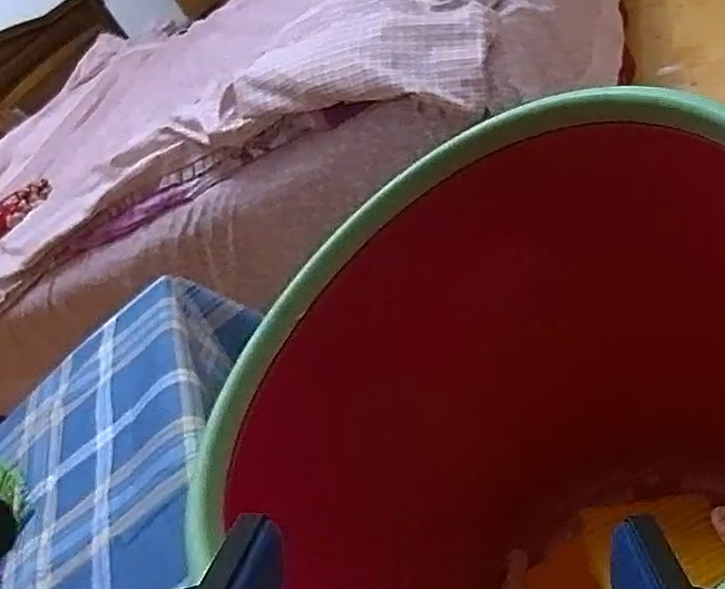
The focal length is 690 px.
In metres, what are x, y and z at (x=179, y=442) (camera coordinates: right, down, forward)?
(-0.089, 0.069, 0.319)

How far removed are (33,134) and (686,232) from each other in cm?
247.6

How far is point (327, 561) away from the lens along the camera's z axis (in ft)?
0.895

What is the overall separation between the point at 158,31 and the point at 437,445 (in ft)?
11.296

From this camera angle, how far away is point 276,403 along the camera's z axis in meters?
0.289

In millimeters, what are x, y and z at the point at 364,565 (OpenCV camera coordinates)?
(-1, 121, 293)

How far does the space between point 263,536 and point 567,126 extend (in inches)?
8.70

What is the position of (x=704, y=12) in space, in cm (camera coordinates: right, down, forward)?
(88.0, -77.5, 156.6)

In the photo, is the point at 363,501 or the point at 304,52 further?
the point at 304,52

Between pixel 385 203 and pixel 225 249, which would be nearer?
pixel 385 203

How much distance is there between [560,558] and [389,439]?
0.132 meters

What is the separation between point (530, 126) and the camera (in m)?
0.281

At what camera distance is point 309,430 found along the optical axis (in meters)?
0.296

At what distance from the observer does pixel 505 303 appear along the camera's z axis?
323 millimetres

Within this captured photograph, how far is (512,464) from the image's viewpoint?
0.365m

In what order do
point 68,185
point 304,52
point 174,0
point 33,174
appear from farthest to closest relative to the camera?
point 174,0, point 33,174, point 68,185, point 304,52

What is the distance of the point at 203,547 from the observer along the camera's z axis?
0.213m

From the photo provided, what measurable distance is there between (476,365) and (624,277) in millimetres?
85

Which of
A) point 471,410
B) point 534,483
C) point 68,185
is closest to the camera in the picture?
point 471,410

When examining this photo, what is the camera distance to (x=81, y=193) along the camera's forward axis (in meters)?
1.216

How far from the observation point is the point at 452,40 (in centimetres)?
74.4

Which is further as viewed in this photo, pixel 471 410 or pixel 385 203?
pixel 471 410

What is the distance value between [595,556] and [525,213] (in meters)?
0.191
